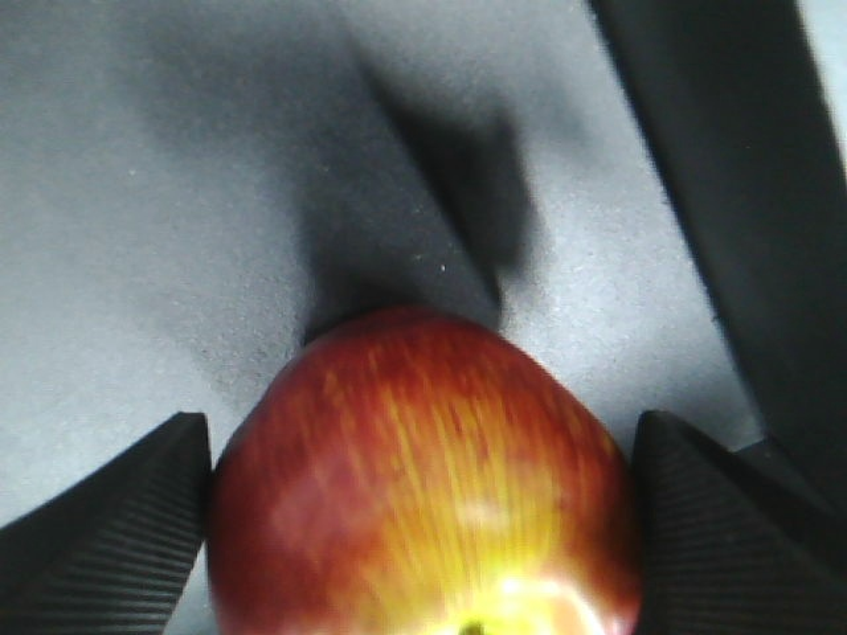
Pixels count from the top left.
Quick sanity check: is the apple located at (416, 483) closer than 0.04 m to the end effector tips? Yes.
